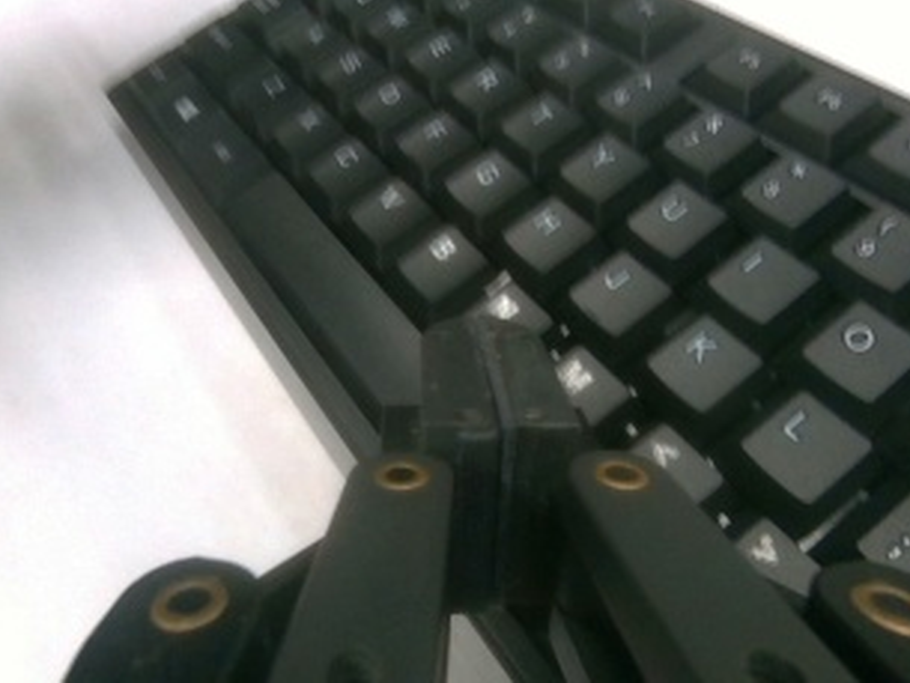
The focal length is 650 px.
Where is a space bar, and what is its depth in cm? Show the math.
Position in the image: (362, 332)
Endpoints: (298, 320), (362, 272)
Span in the image = √((362 - 298)² + (320 - 272)²) = 80 px
Physical span ≈ 1.6 cm
Depth = focal length · physical span / span in the image = 650 · 1.6 / 80 = 13.0 cm
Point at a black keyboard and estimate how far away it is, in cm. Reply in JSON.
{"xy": [508, 141], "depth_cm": 14.2}
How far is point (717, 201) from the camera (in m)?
0.126
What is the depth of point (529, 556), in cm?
7.6
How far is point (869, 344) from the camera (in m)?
0.101
